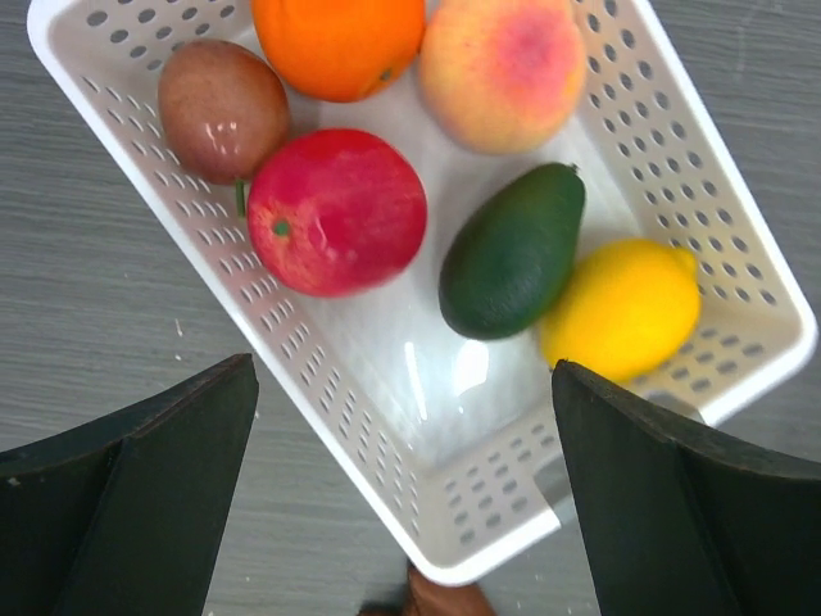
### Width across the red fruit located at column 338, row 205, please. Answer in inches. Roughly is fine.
About 3in

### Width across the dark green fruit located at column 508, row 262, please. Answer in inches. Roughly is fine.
About 2in

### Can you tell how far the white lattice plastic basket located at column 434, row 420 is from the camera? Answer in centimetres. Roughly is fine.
About 30cm

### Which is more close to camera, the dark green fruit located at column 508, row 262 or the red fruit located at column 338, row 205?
The red fruit

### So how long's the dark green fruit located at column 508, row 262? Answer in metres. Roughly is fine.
About 0.10m

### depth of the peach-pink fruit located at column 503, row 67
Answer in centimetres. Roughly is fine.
About 21cm

